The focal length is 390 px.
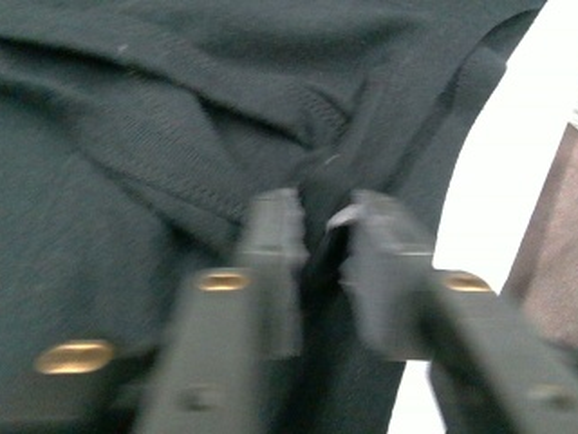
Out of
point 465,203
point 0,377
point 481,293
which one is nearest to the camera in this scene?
point 481,293

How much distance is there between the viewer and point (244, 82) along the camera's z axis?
128mm

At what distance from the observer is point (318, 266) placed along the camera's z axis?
0.106 meters

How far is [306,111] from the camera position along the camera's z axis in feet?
0.421

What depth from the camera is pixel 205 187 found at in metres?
0.110

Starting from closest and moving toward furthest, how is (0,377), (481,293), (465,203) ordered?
(481,293) < (0,377) < (465,203)

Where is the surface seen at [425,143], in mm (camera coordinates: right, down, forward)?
(47, -25, 135)

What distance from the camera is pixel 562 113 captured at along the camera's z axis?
0.519 ft

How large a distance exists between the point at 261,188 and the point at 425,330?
0.060m

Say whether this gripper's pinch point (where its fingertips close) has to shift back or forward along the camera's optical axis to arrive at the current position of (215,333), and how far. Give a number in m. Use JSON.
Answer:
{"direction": "back", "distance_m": 0.052}

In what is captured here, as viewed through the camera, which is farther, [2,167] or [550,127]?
[550,127]

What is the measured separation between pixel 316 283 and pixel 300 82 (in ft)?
0.227

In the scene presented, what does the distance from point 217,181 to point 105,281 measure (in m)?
0.039

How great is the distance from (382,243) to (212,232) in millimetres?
47

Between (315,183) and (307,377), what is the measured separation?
0.173 ft

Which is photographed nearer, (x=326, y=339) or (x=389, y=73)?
(x=326, y=339)

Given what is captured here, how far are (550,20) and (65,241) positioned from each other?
0.720ft

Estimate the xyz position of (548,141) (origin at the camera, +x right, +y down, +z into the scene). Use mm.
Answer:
(102, -30, 152)

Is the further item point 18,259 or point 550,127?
point 550,127

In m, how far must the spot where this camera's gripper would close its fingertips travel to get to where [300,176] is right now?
0.018

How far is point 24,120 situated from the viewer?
0.122 m

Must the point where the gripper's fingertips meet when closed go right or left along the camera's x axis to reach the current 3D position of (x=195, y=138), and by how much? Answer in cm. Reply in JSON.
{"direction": "left", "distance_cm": 3.9}

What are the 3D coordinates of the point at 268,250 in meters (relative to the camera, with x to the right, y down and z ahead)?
(-0.004, 0.007, 0.077)

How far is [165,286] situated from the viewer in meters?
0.104

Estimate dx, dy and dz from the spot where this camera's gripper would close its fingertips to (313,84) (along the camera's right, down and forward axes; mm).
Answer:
(-3, -47, 23)

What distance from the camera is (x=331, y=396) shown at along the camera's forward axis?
0.097 metres

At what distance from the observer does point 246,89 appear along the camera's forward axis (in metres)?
0.127
